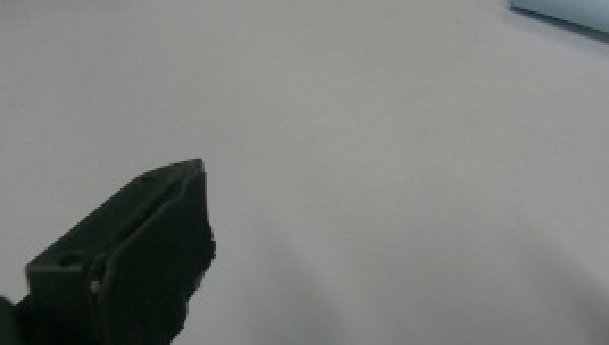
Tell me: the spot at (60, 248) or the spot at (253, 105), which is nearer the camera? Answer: spot at (60, 248)
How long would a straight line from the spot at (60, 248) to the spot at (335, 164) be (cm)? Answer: 13.4
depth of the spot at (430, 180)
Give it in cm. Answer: 18.4
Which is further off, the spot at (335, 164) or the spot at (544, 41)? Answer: spot at (544, 41)
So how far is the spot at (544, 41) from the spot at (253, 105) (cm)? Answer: 14.9
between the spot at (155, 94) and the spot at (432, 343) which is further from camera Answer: spot at (155, 94)
